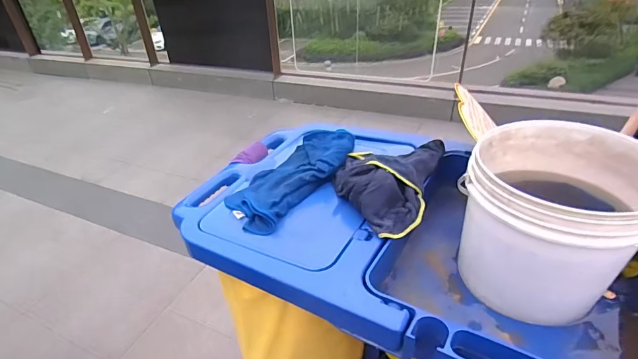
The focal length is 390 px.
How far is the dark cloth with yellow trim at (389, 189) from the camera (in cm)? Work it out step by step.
Opposite edges: (336, 171), (433, 171)
Real size: about 16.1 cm
Size in the image = 433 - 336 = 97 px
Distance = focal length * real size / size in the image = 390 * 16.1 / 97 = 64.7 cm
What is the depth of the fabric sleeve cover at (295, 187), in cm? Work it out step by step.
Opposite edges: (243, 227), (354, 137)
Real size: about 25.8 cm
Size in the image = sqrt((354 - 243)^2 + (227 - 137)^2) = 143 px
Distance = focal length * real size / size in the image = 390 * 25.8 / 143 = 70.4 cm
